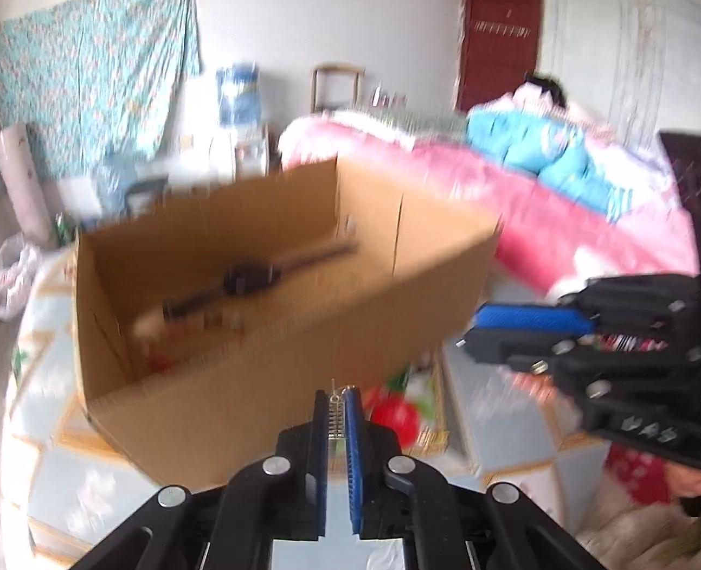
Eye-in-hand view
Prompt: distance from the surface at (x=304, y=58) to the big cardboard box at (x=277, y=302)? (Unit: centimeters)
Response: That's roughly 216.6 cm.

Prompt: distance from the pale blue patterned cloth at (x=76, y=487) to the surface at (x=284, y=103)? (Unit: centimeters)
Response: That's roughly 227.5 cm.

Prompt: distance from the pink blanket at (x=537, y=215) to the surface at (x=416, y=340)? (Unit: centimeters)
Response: That's roughly 37.6 cm.

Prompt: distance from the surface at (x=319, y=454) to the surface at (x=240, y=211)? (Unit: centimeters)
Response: That's roughly 30.4 cm.

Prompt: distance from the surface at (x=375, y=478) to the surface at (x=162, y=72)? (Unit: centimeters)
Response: That's roughly 211.1 cm.

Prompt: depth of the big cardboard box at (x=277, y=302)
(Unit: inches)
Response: Maybe 12.7 in.

